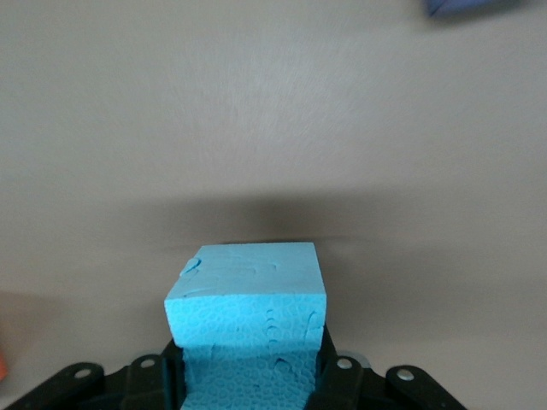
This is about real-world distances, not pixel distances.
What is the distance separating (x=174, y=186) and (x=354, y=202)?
10.8 centimetres

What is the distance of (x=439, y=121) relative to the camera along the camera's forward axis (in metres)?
0.19

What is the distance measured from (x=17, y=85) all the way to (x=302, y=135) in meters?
0.17

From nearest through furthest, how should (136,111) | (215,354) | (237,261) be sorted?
(215,354) < (237,261) < (136,111)

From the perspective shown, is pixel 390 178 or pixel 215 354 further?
pixel 390 178

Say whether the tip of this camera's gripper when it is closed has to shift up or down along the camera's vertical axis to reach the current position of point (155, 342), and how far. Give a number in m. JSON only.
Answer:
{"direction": "down", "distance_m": 0.025}

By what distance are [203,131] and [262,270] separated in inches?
3.68

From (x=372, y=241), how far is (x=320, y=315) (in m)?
0.09

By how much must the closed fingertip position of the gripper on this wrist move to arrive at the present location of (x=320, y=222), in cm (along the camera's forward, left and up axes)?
(3.6, -3.7, 5.4)

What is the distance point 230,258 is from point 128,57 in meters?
0.13

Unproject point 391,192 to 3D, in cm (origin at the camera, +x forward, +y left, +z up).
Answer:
(19.7, -6.9, 1.0)

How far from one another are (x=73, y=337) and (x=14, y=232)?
7.6 cm

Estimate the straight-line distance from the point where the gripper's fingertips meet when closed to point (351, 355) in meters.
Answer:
0.09

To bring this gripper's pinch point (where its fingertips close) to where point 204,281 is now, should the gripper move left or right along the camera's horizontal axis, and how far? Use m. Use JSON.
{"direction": "left", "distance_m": 0.019}

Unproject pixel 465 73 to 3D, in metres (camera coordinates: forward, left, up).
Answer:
(0.186, -0.107, 0.077)

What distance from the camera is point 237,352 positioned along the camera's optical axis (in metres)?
0.13

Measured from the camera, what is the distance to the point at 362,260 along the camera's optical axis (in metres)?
0.20

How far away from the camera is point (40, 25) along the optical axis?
183mm

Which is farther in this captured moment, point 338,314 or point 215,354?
point 338,314

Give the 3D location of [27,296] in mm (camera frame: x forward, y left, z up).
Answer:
(210, 159, -56)

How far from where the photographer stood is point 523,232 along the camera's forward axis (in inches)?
7.90

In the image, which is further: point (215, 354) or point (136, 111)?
point (136, 111)

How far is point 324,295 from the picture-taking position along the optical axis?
4.82 inches

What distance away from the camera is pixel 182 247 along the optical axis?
0.668 ft

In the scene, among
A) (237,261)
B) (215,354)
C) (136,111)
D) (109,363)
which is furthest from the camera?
(109,363)

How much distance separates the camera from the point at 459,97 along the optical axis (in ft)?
0.62

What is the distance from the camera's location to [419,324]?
0.21m
